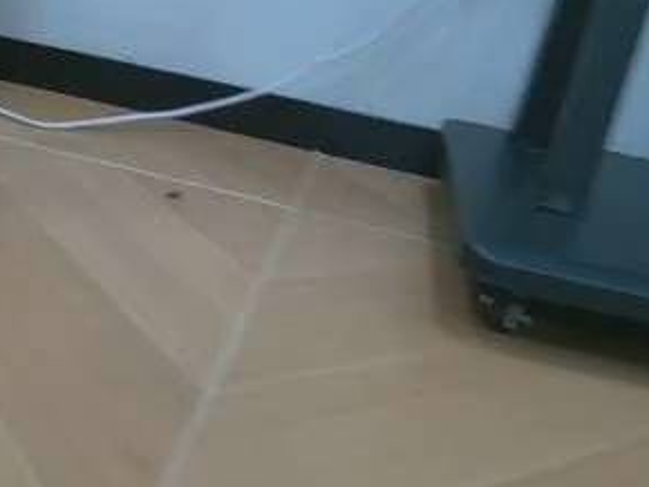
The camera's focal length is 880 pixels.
Operator: Depth of the surface at [207, 197] from the viewer? Round it. Don't use digits.
Robot: ninety-two centimetres
Operator: How far is the surface at [428, 289] from the surface at [173, 454]? Round it. Don't use digits.
Robot: thirty-eight centimetres
Operator: Need the farther of the surface at [157, 21] and the surface at [632, 14] from the camera.
Robot: the surface at [157, 21]
